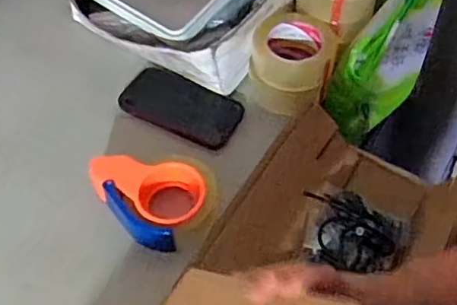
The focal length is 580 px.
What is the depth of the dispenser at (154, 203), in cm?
68.0
